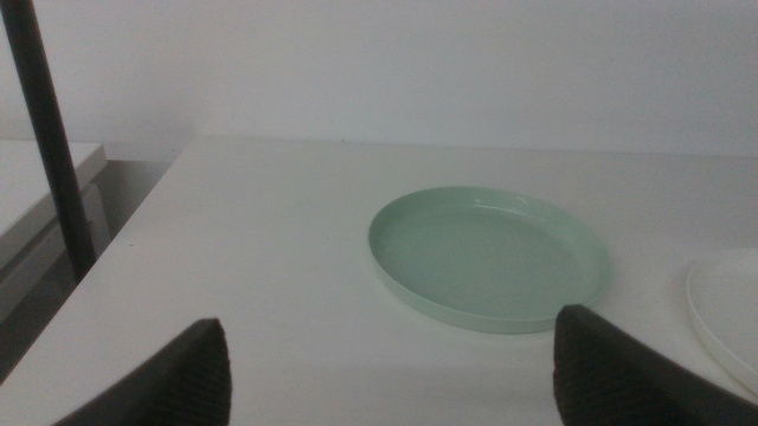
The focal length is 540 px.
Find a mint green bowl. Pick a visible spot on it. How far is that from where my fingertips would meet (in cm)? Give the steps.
Where the fingertips would meet: at (396, 352), depth: about 11.9 cm
Mint green bowl: at (489, 255), depth: about 43.0 cm
Ahead = object depth - fingertip depth = 43.0 - 11.9 = 31.1 cm
Right of the fingertips: about 8.5 cm
Down from the fingertips: about 0.2 cm
Total distance = sqrt(ahead^2 + right^2 + down^2) = sqrt(31.1^2 + 8.5^2 + 0.2^2) = 32.2 cm
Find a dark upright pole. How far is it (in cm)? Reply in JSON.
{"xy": [50, 130], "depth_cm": 37.0}
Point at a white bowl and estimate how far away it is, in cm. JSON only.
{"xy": [728, 314], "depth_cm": 37.7}
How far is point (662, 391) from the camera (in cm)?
8.1
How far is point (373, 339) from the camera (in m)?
0.343
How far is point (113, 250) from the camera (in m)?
0.418
